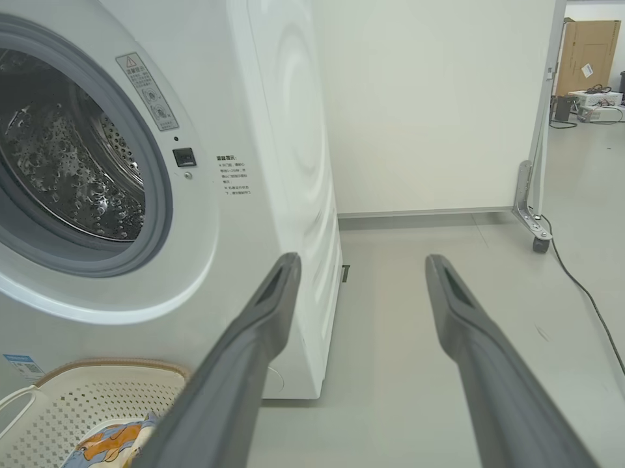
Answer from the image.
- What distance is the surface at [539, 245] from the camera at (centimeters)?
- About 87.1 centimeters.
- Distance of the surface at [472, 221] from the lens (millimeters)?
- About 1123 millimeters.
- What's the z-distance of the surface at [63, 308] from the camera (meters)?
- About 0.528 meters.
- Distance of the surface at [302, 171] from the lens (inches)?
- About 19.2 inches.
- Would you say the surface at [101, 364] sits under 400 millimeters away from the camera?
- No.
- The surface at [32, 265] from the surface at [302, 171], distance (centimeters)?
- About 42.4 centimeters.
